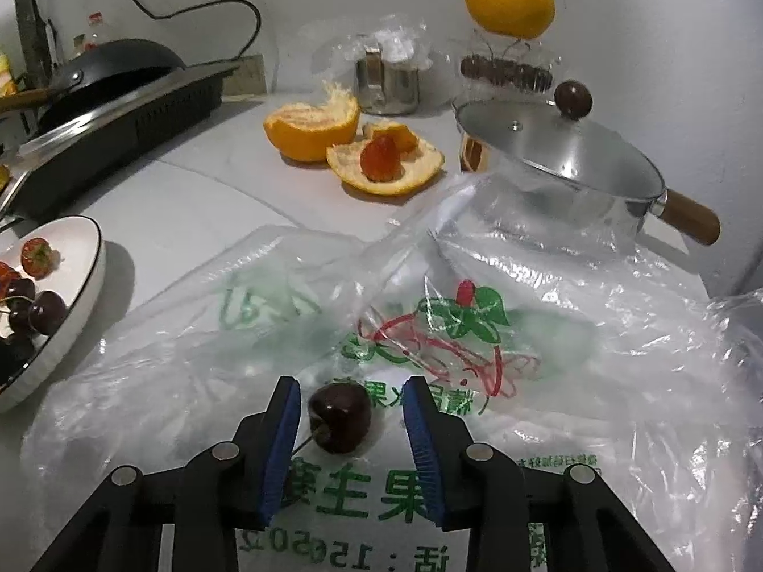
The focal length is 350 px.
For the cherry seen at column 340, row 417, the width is 2.3 centimetres.
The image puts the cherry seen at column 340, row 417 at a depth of 12.1 centimetres.
